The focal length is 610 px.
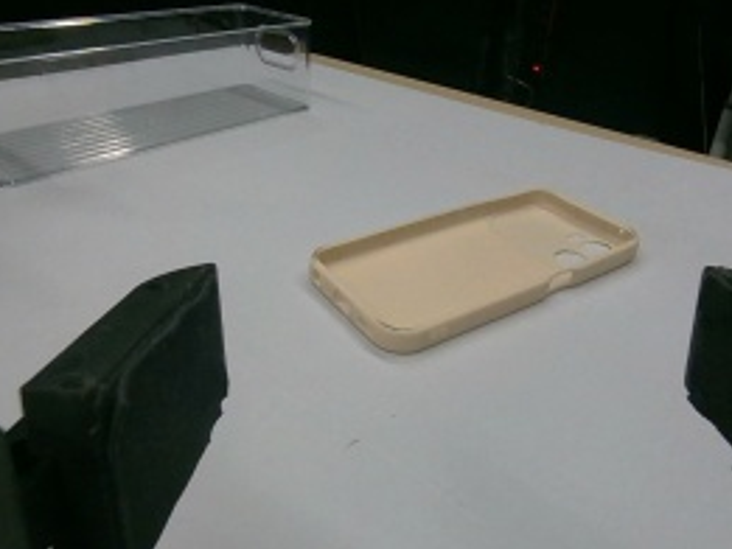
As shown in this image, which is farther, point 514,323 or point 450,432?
point 514,323

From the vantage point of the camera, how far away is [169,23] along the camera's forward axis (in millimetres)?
504

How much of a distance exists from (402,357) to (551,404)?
6.1 centimetres

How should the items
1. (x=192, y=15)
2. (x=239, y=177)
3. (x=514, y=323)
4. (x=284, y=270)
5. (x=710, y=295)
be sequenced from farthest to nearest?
(x=192, y=15)
(x=239, y=177)
(x=284, y=270)
(x=514, y=323)
(x=710, y=295)

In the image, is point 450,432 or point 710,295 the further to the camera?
point 450,432

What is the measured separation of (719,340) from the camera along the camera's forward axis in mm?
85

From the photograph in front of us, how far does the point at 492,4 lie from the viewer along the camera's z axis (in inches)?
63.94

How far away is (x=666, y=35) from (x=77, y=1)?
56.44 inches

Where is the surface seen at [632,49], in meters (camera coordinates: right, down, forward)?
(0.760, -0.644, 1.672)

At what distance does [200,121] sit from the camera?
46.0 cm

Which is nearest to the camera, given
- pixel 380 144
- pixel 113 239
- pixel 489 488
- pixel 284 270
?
pixel 489 488

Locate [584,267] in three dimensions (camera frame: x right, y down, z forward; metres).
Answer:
(0.109, -0.003, 0.295)

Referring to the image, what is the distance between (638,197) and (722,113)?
139.6 centimetres

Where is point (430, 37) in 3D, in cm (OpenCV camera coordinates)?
(18.2, -66.3, 167.8)

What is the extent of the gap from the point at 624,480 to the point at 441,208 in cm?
20.5

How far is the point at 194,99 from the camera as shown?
44.9cm

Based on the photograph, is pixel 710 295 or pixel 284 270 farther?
pixel 284 270

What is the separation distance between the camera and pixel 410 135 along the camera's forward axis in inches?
18.78

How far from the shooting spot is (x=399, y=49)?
5.589 ft

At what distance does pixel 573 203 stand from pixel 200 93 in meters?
0.28

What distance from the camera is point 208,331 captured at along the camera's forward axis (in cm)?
8.7

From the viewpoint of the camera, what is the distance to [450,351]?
252 mm

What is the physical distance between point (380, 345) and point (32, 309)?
152 mm
